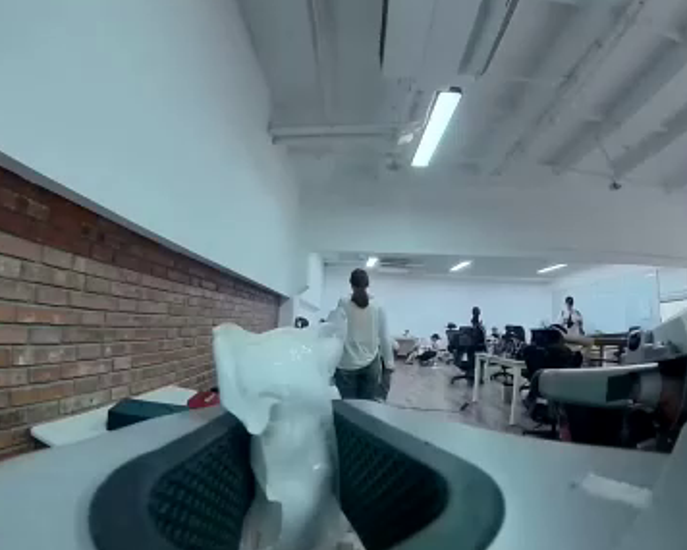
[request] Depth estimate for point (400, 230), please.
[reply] 4.04 m
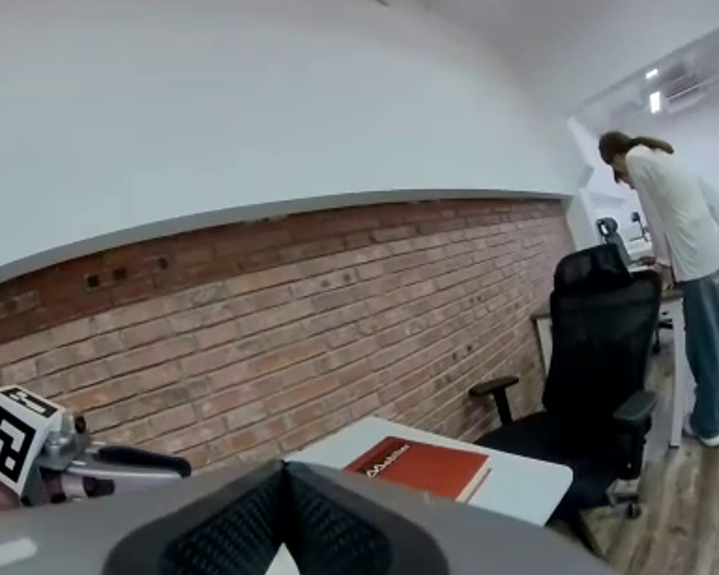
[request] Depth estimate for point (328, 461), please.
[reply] 0.63 m
